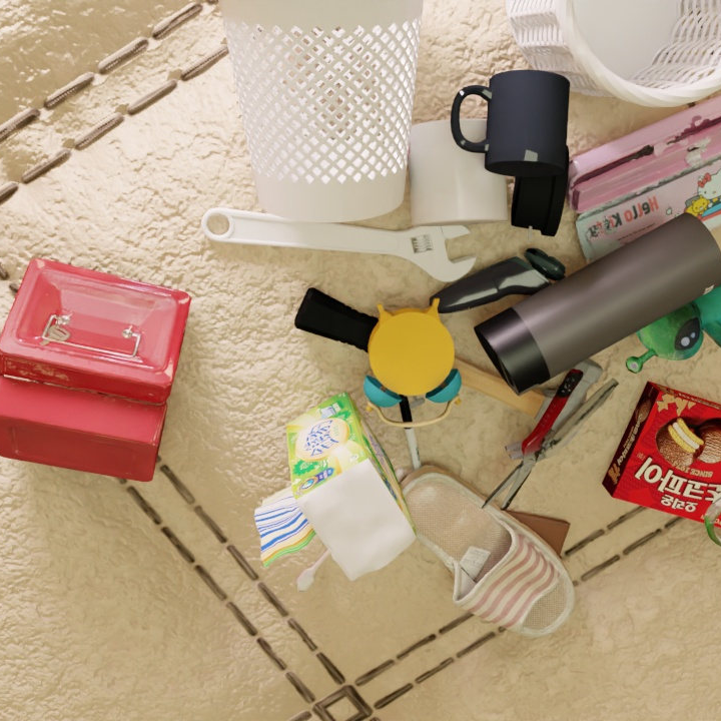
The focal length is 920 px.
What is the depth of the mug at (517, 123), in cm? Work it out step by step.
Edges: (452, 124), (567, 124)
Actual size ~ 10.0 cm
Apparent size = 567 - 452 = 115 px
Depth = focal length * actual size / apparent size = 920 * 10.0 / 115 = 80.0 cm
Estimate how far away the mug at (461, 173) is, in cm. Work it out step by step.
Edges: (462, 119), (462, 224)
Actual size ~ 10.0 cm
Apparent size = 224 - 119 = 105 px
Depth = focal length * actual size / apparent size = 920 * 10.0 / 105 = 87.6 cm
